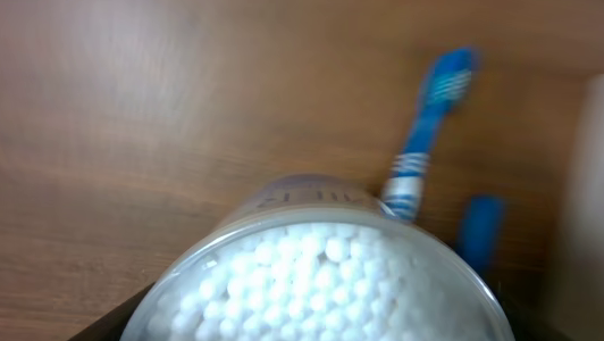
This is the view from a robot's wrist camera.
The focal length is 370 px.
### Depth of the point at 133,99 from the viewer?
18.8 centimeters

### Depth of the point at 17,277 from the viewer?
20.0 centimeters

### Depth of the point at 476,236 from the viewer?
18.6 centimeters

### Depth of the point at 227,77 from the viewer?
18.6 centimeters

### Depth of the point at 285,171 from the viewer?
19.1 centimeters

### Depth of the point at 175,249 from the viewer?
19.7 centimeters

